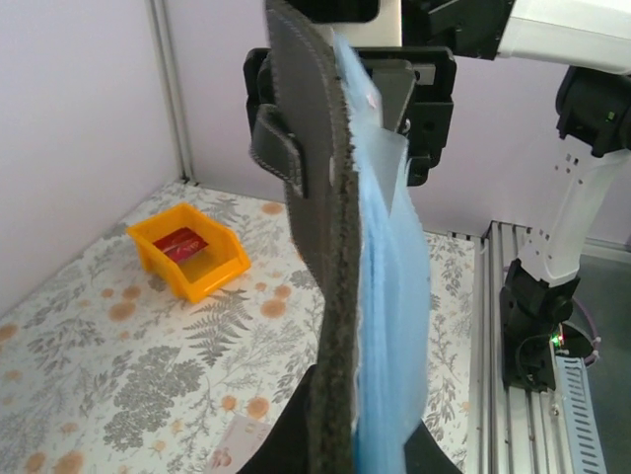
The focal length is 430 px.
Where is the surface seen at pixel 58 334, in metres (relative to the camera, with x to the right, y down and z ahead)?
(-0.382, 0.145, 0.658)

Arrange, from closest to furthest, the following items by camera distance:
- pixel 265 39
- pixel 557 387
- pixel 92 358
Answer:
pixel 557 387 < pixel 92 358 < pixel 265 39

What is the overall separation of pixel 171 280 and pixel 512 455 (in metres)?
0.55

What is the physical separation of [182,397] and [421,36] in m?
0.52

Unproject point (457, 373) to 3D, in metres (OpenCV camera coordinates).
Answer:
(0.207, 0.197, 0.604)

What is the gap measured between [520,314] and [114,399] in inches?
22.54

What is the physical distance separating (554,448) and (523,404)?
2.56 inches

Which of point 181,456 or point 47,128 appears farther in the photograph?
point 47,128

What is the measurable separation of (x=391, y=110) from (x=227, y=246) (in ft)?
1.99

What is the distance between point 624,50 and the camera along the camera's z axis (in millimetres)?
336

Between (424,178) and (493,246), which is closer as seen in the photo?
(424,178)

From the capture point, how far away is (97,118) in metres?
0.78

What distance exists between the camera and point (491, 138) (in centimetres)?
79.9

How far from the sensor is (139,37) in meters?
0.83

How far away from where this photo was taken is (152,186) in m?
0.97

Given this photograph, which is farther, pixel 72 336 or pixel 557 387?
pixel 72 336

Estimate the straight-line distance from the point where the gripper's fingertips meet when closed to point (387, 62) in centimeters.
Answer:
15.0

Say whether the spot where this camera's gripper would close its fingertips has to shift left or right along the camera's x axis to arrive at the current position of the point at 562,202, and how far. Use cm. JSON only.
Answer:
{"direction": "right", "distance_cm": 28.2}

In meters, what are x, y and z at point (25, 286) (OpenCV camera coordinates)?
(-0.466, 0.080, 0.713)

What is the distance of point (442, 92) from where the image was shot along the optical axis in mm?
208

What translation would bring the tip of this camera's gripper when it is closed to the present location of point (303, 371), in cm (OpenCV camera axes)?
(-2.4, 15.7, 51.5)

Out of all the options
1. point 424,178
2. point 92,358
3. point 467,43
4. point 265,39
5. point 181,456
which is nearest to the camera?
point 424,178

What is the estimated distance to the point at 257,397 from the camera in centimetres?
57.6

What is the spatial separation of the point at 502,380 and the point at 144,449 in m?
0.48

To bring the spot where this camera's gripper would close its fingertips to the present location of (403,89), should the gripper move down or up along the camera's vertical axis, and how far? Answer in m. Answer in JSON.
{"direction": "up", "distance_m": 0.096}

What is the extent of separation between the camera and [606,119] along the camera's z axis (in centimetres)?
39.4

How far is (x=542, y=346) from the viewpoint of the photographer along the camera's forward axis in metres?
0.61
